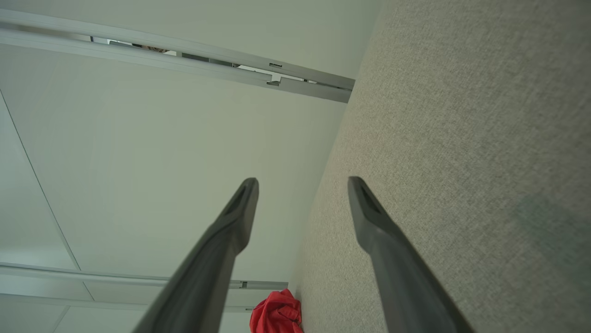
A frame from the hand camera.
* **viewer distance to the spot at pixel column 217, row 144:** 68 cm
* **distance from camera to the spot at pixel column 74, row 305:** 94 cm
* **the spot at pixel column 491, row 277 depth (from camera):** 12 cm
* **the spot at pixel column 412, row 106 to the spot at pixel column 278, row 144 straight line:** 53 cm
* **the spot at pixel column 523, row 211 depth:** 11 cm
